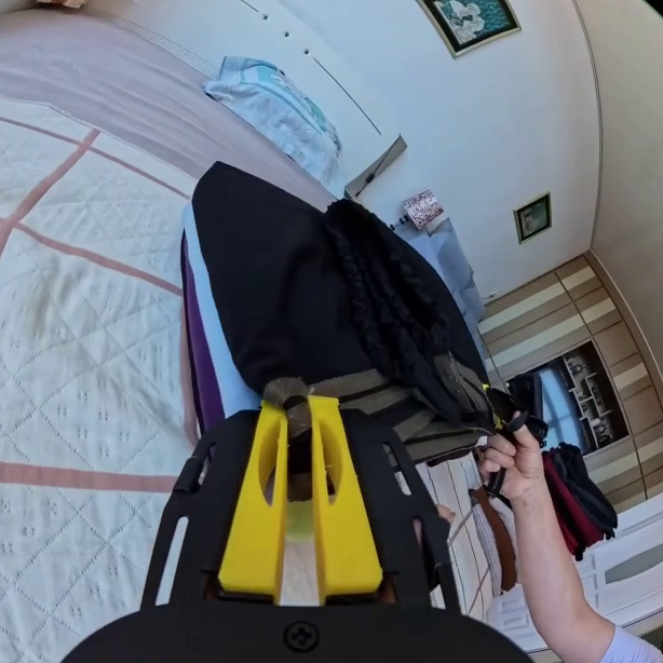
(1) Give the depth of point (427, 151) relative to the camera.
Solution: 2649mm
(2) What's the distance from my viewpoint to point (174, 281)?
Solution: 386mm
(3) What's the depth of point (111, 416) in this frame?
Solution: 220mm
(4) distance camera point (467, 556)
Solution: 787mm
